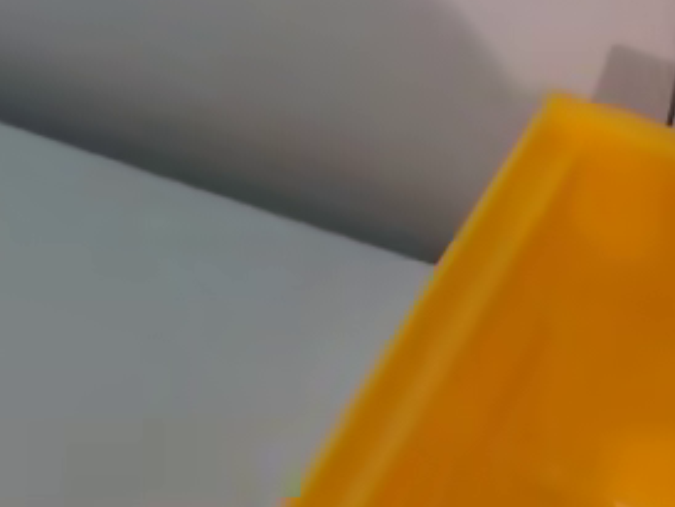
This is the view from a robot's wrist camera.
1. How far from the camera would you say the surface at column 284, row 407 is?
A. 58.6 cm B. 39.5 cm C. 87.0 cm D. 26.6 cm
B. 39.5 cm
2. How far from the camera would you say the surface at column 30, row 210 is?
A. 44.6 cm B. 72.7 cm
A. 44.6 cm
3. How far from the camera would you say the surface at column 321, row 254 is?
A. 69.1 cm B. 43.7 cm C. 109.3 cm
B. 43.7 cm
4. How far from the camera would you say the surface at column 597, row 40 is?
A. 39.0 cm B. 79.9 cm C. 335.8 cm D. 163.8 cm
A. 39.0 cm
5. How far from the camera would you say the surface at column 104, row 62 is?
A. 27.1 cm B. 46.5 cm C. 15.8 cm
B. 46.5 cm
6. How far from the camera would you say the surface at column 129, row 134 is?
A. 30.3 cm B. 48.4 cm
B. 48.4 cm
